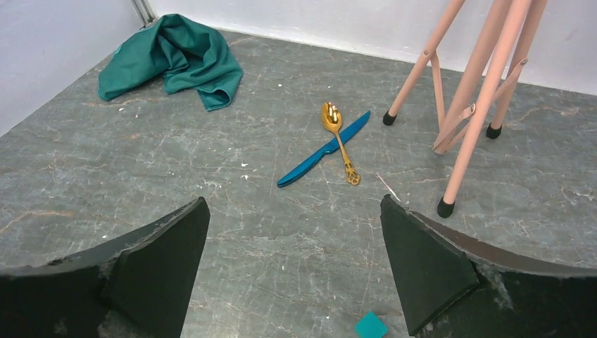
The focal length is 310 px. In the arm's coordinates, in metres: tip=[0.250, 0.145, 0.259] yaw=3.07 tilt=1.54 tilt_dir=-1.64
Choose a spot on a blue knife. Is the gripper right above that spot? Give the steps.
Blue knife: pixel (351, 130)
Where the gripper would land: (316, 317)
Offset right in the image: about 0.071 m
Offset up in the image: about 0.285 m
Image right, in the arm's axes = (cos(yaw), sin(yaw)) = (cos(3.07), sin(3.07)) = (-0.997, 0.072)
Image up, in the arm's axes = (-sin(yaw), cos(yaw)) = (-0.072, -0.997)
Move = offset right * image right + offset up * image up = 0.071 * (-0.997, 0.072) + 0.285 * (-0.072, -0.997) = (-0.091, -0.279) m
New position = tip + move = (0.250, 0.145) + (-0.091, -0.279) = (0.159, -0.134) m
Distance to move = sqrt((-0.091)^2 + (-0.279)^2) = 0.293 m
Lined up (within 0.02 m)? 0.293 >= 0.02, so no
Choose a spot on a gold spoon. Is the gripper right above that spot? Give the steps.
Gold spoon: pixel (330, 113)
Where the gripper would land: (316, 317)
Offset right in the image: about 0.038 m
Offset up in the image: about 0.312 m
Image right, in the arm's axes = (cos(yaw), sin(yaw)) = (cos(3.07), sin(3.07)) = (-0.997, 0.072)
Image up, in the arm's axes = (-sin(yaw), cos(yaw)) = (-0.072, -0.997)
Move = offset right * image right + offset up * image up = 0.038 * (-0.997, 0.072) + 0.312 * (-0.072, -0.997) = (-0.060, -0.308) m
New position = tip + move = (0.250, 0.145) + (-0.060, -0.308) = (0.190, -0.163) m
Distance to move = sqrt((-0.060)^2 + (-0.308)^2) = 0.314 m
Lined up (within 0.02 m)? 0.314 >= 0.02, so no
